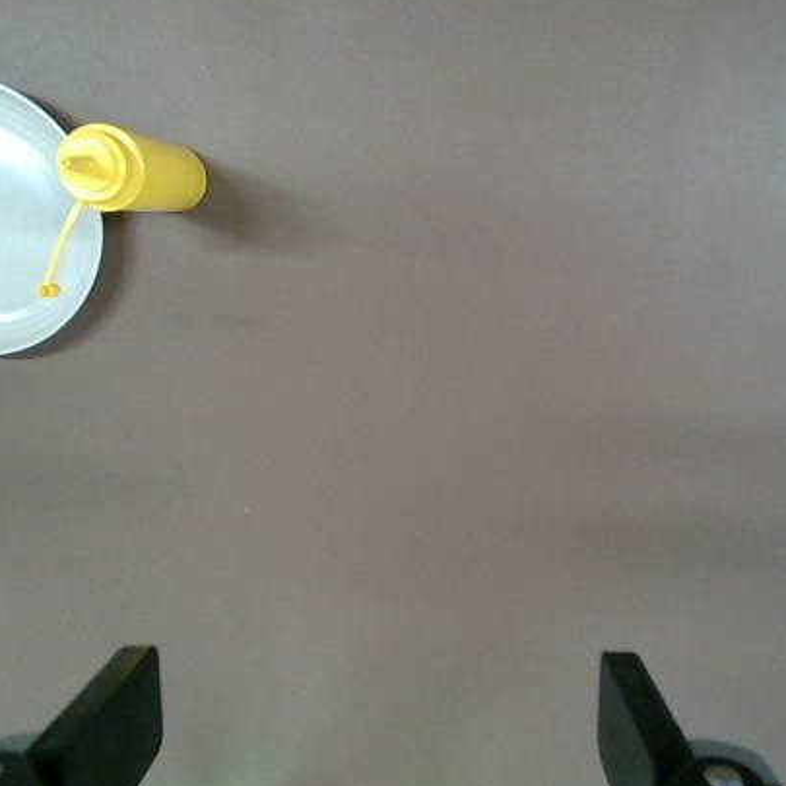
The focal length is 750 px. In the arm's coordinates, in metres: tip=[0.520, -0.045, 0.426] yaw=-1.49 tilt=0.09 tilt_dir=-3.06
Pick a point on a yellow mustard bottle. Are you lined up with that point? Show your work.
Yellow mustard bottle: pixel (142, 167)
Going straight down, the gripper lands at: (416, 360)
Offset right in the picture: about -0.151 m
Offset up in the picture: about 0.134 m
Picture right, in the arm's axes = (cos(yaw), sin(yaw)) = (cos(-1.49), sin(-1.49)) = (0.081, -0.997)
Picture up, in the arm's axes = (-sin(yaw), cos(yaw)) = (0.997, 0.081)
Move = offset right * picture right + offset up * picture up = -0.151 * (0.081, -0.997) + 0.134 * (0.997, 0.081) = (0.121, 0.161) m
Goal = tip + move = (0.520, -0.045) + (0.121, 0.161) = (0.641, 0.116) m
Length of the move = sqrt(0.121^2 + 0.161^2) = 0.201 m
Lined up (within 0.02 m)? 0.201 >= 0.02, so no
